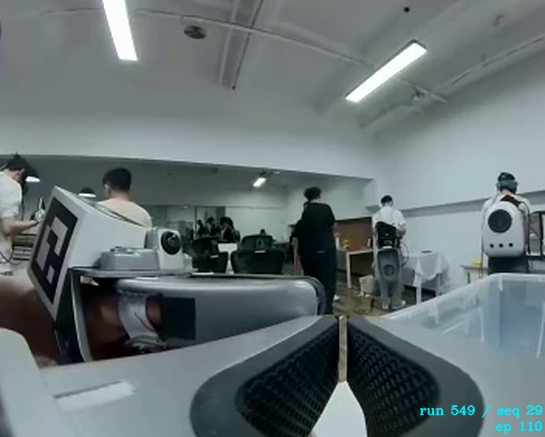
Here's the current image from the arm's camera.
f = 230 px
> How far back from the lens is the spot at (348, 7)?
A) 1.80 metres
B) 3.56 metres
A
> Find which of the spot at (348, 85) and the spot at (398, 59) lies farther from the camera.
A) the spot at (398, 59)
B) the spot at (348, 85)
B
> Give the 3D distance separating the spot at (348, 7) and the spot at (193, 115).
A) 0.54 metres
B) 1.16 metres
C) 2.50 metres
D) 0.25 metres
C
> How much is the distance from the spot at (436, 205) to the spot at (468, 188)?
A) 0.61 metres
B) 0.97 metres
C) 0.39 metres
A
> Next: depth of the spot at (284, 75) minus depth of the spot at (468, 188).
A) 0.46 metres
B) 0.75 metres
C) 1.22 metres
B
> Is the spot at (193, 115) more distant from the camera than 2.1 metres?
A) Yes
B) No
A
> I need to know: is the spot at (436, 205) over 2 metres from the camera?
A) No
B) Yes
B
